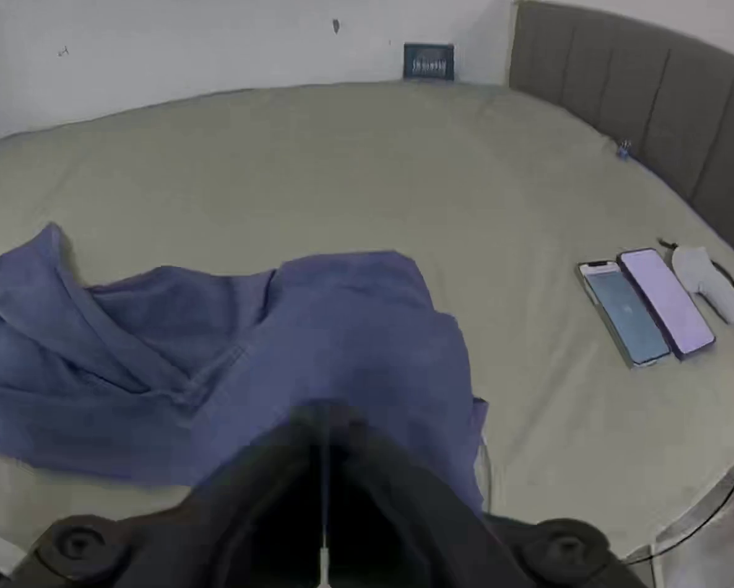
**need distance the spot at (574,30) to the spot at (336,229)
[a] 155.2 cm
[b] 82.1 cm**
b

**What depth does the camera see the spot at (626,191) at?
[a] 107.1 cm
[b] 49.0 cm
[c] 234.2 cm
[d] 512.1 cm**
b

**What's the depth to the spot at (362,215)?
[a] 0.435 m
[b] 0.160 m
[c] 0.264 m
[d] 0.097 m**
a

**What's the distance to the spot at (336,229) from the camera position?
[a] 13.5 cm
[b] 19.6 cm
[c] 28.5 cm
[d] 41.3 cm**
d

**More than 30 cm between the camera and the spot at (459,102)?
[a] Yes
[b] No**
a

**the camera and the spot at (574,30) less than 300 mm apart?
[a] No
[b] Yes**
a

